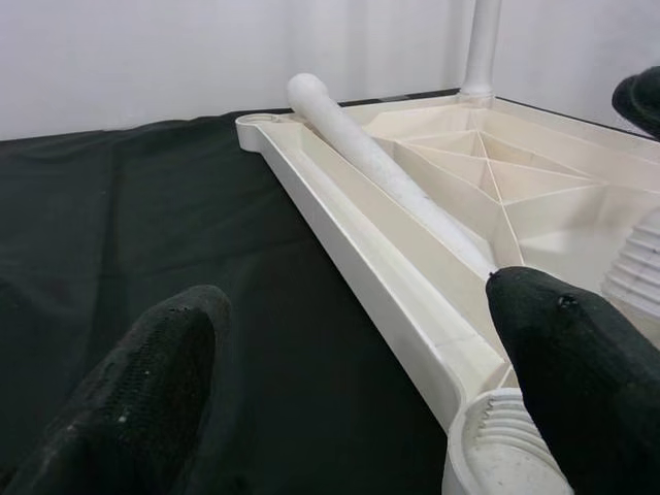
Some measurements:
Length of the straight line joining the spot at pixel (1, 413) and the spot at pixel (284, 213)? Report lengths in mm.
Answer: I'd say 223 mm.
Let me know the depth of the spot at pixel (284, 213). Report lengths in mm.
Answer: The spot at pixel (284, 213) sits about 357 mm away.
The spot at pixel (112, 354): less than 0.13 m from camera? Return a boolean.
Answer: True
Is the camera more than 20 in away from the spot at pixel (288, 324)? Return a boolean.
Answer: False
